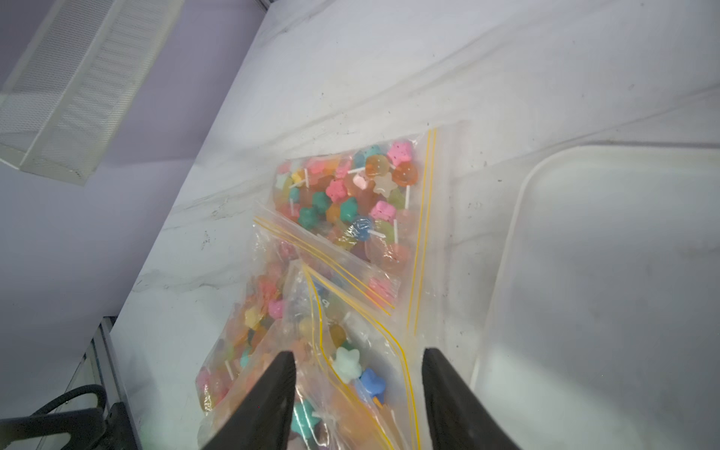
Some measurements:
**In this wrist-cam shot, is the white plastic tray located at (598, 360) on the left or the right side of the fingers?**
Right

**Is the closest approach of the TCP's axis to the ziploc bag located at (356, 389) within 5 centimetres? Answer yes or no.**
No

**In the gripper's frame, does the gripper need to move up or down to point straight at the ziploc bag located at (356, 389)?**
Down

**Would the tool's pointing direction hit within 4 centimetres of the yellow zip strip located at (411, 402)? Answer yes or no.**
No

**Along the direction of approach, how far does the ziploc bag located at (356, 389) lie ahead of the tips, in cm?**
Roughly 4.9 centimetres

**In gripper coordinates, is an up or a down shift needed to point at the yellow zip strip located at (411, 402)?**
Down

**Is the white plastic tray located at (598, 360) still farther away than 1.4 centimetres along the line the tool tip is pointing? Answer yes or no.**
Yes

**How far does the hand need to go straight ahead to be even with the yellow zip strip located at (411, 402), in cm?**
Roughly 4.2 centimetres

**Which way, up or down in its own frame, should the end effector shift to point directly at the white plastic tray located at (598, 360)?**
Down

